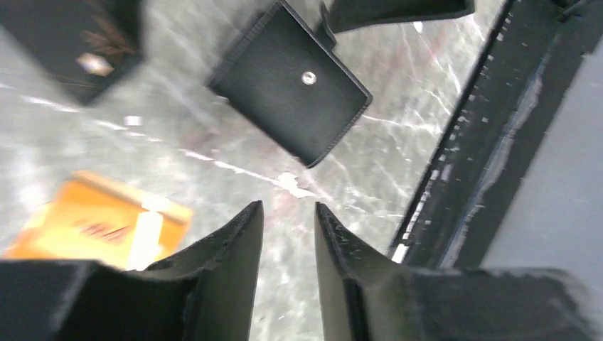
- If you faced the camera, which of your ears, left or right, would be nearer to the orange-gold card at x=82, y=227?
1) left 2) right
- 2)
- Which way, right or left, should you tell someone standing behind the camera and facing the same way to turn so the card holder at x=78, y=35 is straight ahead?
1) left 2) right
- 1)
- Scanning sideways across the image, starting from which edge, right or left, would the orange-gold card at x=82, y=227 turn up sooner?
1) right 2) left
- 2)
